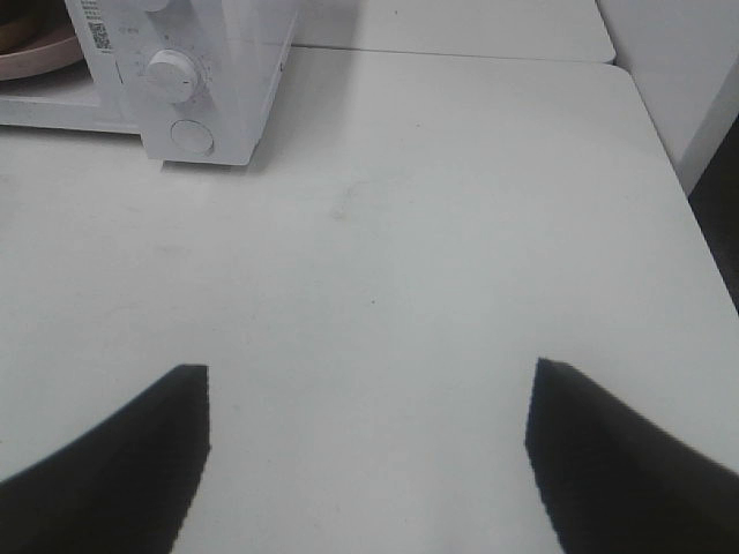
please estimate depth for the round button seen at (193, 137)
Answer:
503 mm
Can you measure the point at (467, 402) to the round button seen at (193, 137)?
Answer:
318 mm
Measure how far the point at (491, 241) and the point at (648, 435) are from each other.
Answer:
413 mm
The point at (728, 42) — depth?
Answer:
492 mm
